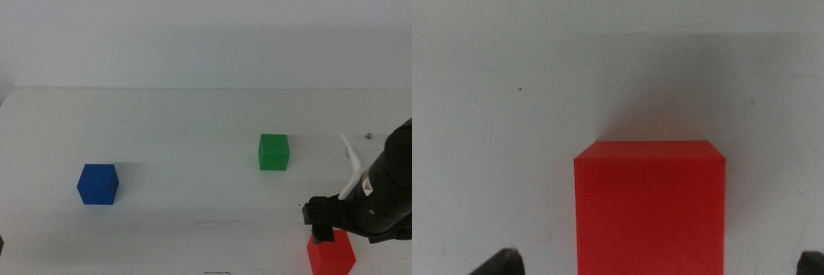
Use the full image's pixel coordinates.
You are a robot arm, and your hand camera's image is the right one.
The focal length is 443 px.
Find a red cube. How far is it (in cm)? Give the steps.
Pixel: (650, 221)
Endpoints: (575, 221), (724, 221)
Span in pixels = 724 - 575 = 149 px
Actual span ~ 5.0 cm
Distance = focal length * actual span / span in pixels = 443 * 5.0 / 149 = 14.9 cm
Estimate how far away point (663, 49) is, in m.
0.186
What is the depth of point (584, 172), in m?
0.148
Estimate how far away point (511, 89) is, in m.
0.190
